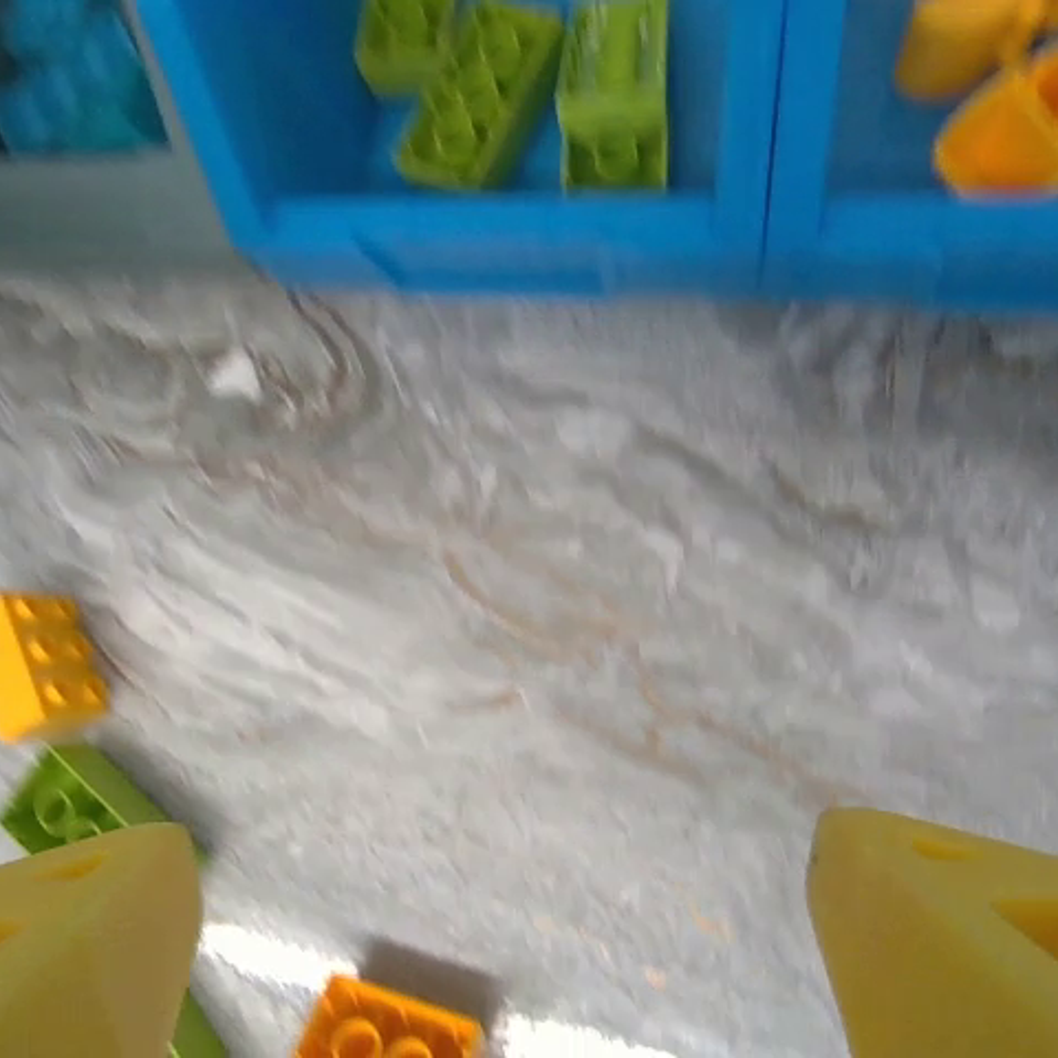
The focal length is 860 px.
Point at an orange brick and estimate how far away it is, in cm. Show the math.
Pixel: (382, 1026)
Edges: (311, 1016), (461, 1016)
Size in pixels = 461 − 311 = 150 px
Real size ≈ 4.3 cm
Depth = focal length × real size ÷ size in pixels = 860 × 4.3 ÷ 150 = 24.7 cm
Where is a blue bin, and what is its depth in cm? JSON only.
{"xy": [534, 232], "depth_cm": 23.0}
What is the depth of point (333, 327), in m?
0.30
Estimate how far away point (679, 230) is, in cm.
21.9
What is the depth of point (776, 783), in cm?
24.4
